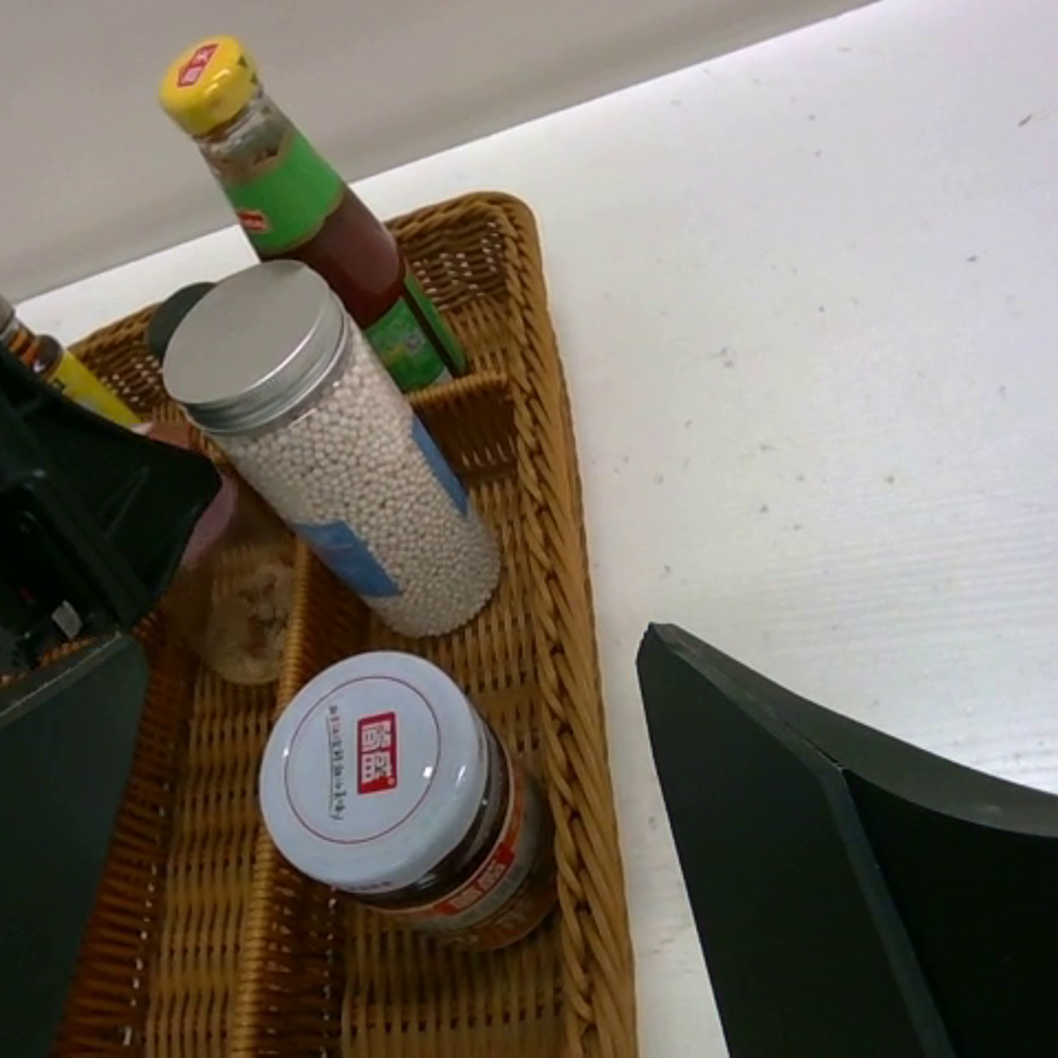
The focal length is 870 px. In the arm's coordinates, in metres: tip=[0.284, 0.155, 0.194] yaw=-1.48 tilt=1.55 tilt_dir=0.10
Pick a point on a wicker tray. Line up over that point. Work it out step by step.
Wicker tray: pixel (217, 953)
Going straight down, the gripper lands at: (577, 852)
Gap right in the image: about -0.151 m
Gap up in the image: about 0.001 m
Image right, in the arm's axes = (cos(yaw), sin(yaw)) = (cos(-1.48), sin(-1.48)) = (0.091, -0.996)
Image up, in the arm's axes = (-sin(yaw), cos(yaw)) = (0.996, 0.091)
Move = gap right * image right + gap up * image up = -0.151 * (0.091, -0.996) + 0.001 * (0.996, 0.091) = (-0.013, 0.150) m
New position = tip + move = (0.284, 0.155) + (-0.013, 0.150) = (0.271, 0.305) m
Length of the move = sqrt((-0.013)^2 + 0.150^2) = 0.151 m
Lined up to begin with (within 0.02 m)? 0.151 >= 0.02, so no
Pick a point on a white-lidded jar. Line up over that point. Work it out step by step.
White-lidded jar: pixel (397, 803)
Going straight down, the gripper lands at: (577, 852)
Gap right in the image: about -0.032 m
Gap up in the image: about 0.003 m
Image right, in the arm's axes = (cos(yaw), sin(yaw)) = (cos(-1.48), sin(-1.48)) = (0.091, -0.996)
Image up, in the arm's axes = (-sin(yaw), cos(yaw)) = (0.996, 0.091)
Move = gap right * image right + gap up * image up = -0.032 * (0.091, -0.996) + 0.003 * (0.996, 0.091) = (0.000, 0.032) m
New position = tip + move = (0.284, 0.155) + (0.000, 0.032) = (0.284, 0.187) m
Length of the move = sqrt(0.000^2 + 0.032^2) = 0.032 m
Lined up to begin with (within 0.02 m)? 0.032 >= 0.02, so no
